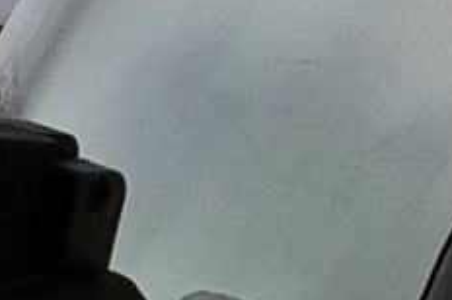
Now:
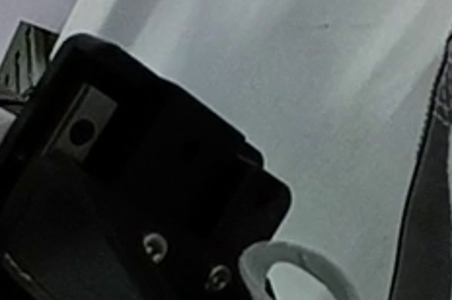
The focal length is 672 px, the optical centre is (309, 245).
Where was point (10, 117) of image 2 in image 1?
moved
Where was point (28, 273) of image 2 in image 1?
moved
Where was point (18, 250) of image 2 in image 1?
moved
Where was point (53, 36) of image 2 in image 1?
out of view
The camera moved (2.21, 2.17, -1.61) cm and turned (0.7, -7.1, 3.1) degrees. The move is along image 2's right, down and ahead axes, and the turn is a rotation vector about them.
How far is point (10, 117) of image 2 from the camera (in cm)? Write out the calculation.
In image 1: it moved, so can't triangulate
Depth by eye ≈ 16.2 cm
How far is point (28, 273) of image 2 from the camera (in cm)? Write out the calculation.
In image 1: it moved, so can't triangulate
Depth by eye ≈ 11.7 cm
